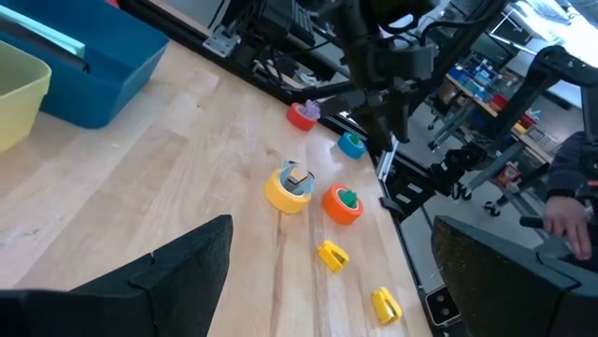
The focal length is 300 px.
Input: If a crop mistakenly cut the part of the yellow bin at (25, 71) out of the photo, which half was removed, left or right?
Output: left
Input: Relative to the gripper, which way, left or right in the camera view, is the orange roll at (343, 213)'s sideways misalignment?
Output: right
